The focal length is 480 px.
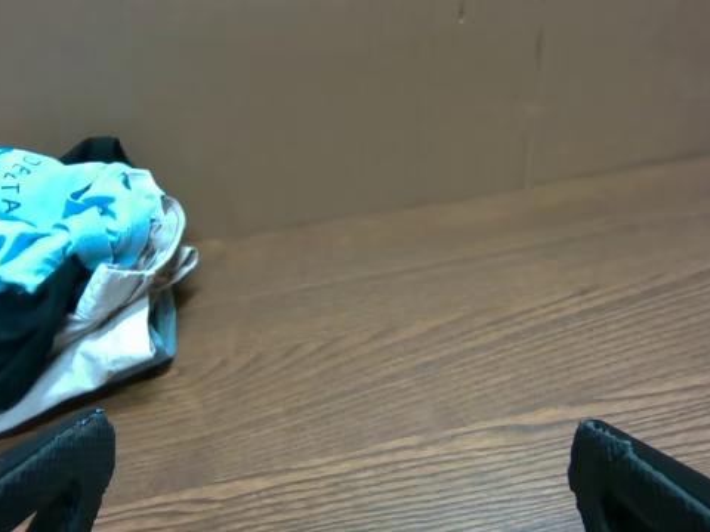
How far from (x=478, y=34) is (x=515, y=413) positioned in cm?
42.8

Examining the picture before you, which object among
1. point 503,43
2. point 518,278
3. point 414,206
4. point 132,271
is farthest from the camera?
point 414,206

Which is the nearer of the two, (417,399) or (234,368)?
(417,399)

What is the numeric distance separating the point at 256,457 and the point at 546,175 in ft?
1.778

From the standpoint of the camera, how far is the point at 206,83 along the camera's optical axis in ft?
1.678

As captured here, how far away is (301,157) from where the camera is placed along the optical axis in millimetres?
575

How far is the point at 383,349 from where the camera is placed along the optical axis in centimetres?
38.9

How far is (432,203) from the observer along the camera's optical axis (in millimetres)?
642

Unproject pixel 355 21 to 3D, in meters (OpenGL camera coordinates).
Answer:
(0.001, 0.261, -0.511)

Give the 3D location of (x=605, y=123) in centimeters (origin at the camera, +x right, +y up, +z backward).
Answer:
(33.3, 19.0, -64.2)

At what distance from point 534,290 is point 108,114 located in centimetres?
47.0

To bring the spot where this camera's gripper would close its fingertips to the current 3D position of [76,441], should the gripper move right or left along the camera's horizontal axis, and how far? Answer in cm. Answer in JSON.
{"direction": "left", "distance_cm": 4.6}

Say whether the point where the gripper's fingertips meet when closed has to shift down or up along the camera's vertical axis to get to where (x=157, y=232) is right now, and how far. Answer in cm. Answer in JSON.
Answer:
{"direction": "up", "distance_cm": 6.2}

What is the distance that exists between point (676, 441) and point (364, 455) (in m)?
0.188

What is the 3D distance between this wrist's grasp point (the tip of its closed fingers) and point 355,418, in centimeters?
24.2

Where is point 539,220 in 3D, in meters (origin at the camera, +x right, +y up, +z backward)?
(0.216, 0.053, -0.567)

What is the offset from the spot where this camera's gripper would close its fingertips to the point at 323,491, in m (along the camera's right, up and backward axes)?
(-0.016, -0.098, -0.185)

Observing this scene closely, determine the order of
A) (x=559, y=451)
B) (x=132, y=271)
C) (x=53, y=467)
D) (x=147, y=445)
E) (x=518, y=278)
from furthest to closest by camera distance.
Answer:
(x=518, y=278) > (x=132, y=271) > (x=147, y=445) > (x=559, y=451) > (x=53, y=467)

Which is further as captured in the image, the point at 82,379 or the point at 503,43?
the point at 503,43

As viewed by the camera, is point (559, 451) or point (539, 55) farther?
point (539, 55)

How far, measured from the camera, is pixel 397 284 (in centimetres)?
47.4

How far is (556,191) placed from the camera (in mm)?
637

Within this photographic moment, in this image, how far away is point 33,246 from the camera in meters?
0.330

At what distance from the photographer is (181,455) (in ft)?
1.023

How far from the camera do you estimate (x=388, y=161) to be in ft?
1.976

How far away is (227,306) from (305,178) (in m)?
0.202

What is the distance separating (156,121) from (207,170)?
0.249ft
